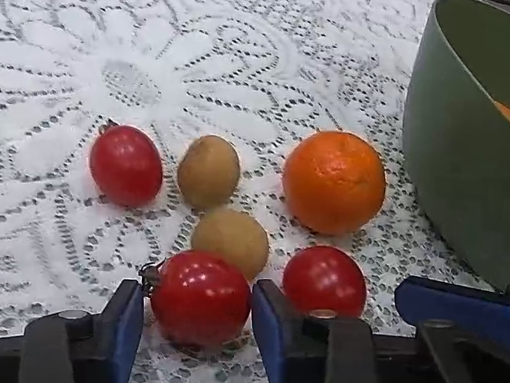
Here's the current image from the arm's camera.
Which vertical edge of the frame is the closest one to the orange located at (334, 185), left or right? Answer: right
If the hand sits mid-frame, which side of it, left or right, has less room to spare because of the orange located at (334, 185)? Answer: right
